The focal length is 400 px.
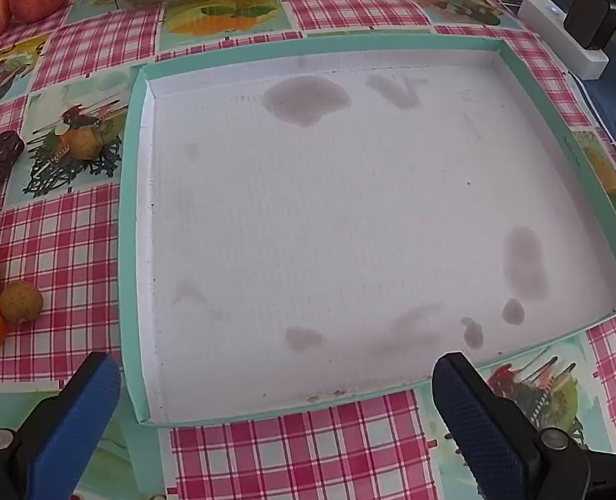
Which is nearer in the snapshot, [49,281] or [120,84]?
[49,281]

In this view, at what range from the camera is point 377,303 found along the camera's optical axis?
205 millimetres

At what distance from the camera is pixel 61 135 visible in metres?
0.26

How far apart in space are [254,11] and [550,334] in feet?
1.14

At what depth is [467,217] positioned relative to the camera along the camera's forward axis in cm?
22.9

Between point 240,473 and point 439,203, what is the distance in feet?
0.61

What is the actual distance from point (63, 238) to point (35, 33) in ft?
1.03

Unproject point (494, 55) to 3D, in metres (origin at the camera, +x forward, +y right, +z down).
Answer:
(0.285, 0.163, -0.164)

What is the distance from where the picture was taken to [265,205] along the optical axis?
227mm

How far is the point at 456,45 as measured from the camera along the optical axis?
0.28 meters

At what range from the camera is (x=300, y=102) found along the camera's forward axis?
26.4 centimetres

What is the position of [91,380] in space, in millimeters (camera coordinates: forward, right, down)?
(84, -53, 33)

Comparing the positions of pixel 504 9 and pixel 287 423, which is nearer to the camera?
pixel 287 423

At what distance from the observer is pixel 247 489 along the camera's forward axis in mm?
162

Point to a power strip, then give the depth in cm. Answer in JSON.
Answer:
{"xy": [563, 38], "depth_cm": 31.1}

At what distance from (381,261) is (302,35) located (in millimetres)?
204

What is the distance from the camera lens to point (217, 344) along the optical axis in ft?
0.63

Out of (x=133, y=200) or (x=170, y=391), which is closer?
(x=170, y=391)
